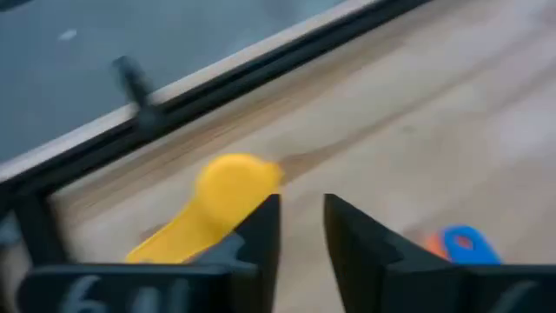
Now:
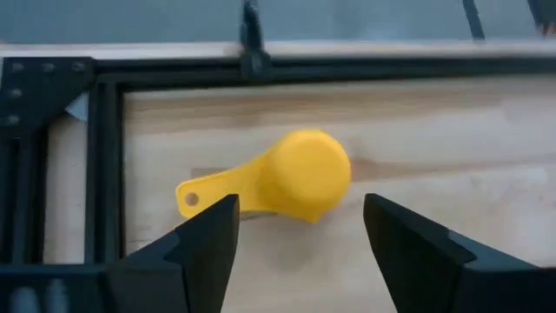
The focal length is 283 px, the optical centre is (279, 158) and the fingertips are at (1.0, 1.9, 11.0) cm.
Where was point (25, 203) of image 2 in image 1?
out of view
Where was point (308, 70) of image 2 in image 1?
[203, 101]
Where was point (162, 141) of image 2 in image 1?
[98, 223]
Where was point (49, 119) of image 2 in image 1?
out of view
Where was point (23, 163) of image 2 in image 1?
out of view
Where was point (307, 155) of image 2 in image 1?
[224, 183]
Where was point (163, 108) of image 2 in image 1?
[89, 193]
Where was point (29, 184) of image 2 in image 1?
out of view
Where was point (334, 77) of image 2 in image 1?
[229, 96]
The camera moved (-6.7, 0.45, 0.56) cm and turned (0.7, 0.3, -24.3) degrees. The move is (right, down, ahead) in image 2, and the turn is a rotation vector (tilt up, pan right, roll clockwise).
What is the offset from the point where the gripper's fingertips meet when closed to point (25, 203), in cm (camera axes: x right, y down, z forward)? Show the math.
Match in image 1: out of view, so can't triangulate
Depth ≈ 19.0 cm
Right of the camera ≈ -17.3 cm
Down from the camera ≈ 3.1 cm
Offset = (right, down, depth) − fingertips = (-17.3, 3.1, 19.0) − (1.0, 1.9, 11.0) = (-18.3, 1.2, 8.0) cm
Between the fingers? no
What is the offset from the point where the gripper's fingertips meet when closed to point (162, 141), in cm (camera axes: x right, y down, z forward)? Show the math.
Match in image 1: (98, 223)
Lens distortion: small
Corrected for the turn = (98, 223) rotated by (-0.7, -0.3, 24.3) degrees = (84, 146)
Shift in x = 84 − 162 = -78 px
Pixels from centre = 84 − 279 = -195 px
Depth = (focal length × move right − pixels from centre × move ahead) ÷ shift = (283 × (-6.7) − (-195) × 0.56) ÷ (-78) = (-1896.1 − (-109.2)) ÷ (-78) = -1786.9 ÷ (-78) = 22.9 cm
Right of the camera = (x − centre x) × depth ÷ focal length = (162 − 279) × 22.9 ÷ 283 = -9.5 cm
Down from the camera = (y − centre y) × depth ÷ focal length = (141 − 158) × 22.9 ÷ 283 = -1.4 cm
Offset = (right, down, depth) − fingertips = (-9.5, -1.4, 22.9) − (1.0, 1.9, 11.0) = (-10.5, -3.3, 11.9) cm
Between the fingers? no
